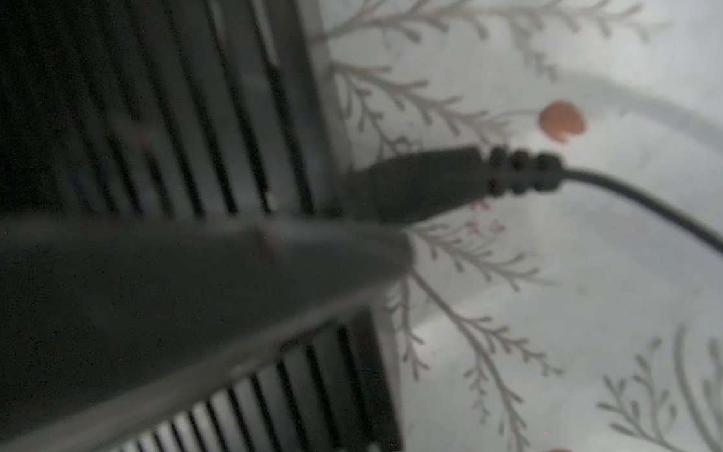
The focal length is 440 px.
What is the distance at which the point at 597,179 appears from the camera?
75mm

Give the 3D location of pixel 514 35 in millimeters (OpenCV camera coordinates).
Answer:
(22, -26, 69)

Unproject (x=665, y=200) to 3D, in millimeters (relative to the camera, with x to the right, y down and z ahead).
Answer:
(48, -3, 76)

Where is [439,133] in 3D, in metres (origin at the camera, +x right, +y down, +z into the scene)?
(0.012, -0.014, 0.073)

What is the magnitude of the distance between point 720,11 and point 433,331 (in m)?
0.060

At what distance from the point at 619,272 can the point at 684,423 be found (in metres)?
0.032

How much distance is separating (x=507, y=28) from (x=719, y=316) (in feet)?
0.192

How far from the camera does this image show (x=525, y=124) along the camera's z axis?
0.238ft

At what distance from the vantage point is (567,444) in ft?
0.288

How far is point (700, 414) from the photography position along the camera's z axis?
86 mm

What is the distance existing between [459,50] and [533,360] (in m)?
0.052

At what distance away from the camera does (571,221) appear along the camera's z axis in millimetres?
76

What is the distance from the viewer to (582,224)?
0.077 m

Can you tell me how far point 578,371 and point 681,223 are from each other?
2.9cm

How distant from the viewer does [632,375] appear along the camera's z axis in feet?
0.275

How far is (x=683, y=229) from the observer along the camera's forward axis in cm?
7.7

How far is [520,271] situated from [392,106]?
3.4cm

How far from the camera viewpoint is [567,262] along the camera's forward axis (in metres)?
0.078
